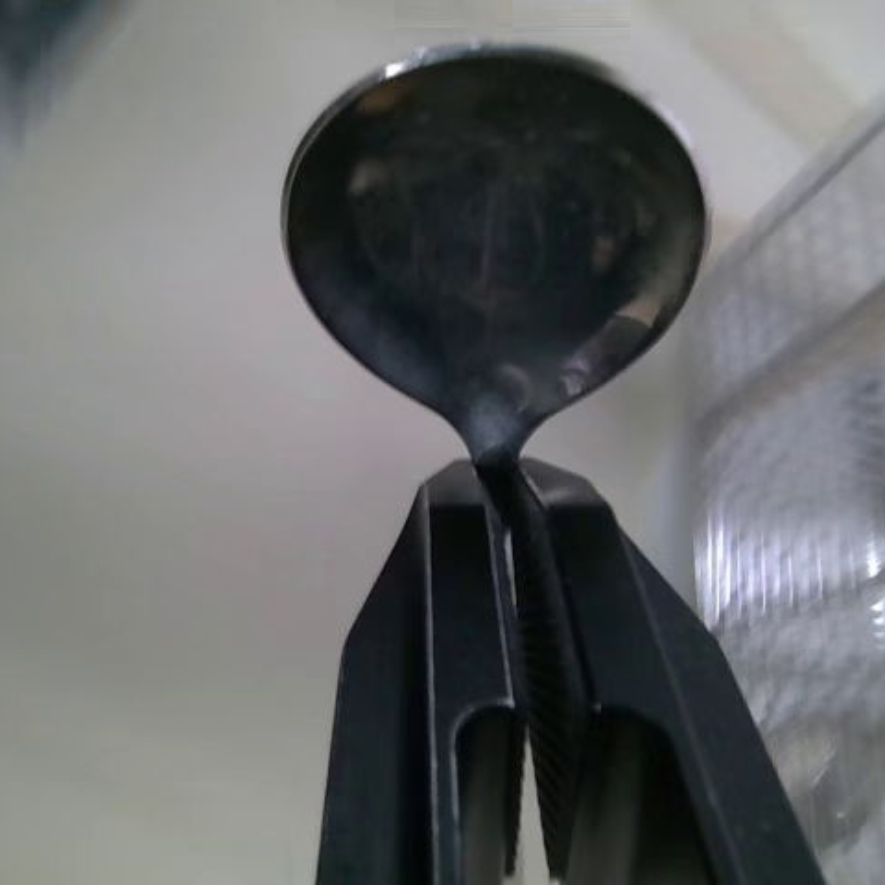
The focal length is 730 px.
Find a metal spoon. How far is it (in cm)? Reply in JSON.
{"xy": [495, 212], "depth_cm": 8.9}
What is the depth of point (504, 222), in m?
0.089
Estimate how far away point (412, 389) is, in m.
0.096
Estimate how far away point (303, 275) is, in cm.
9.3
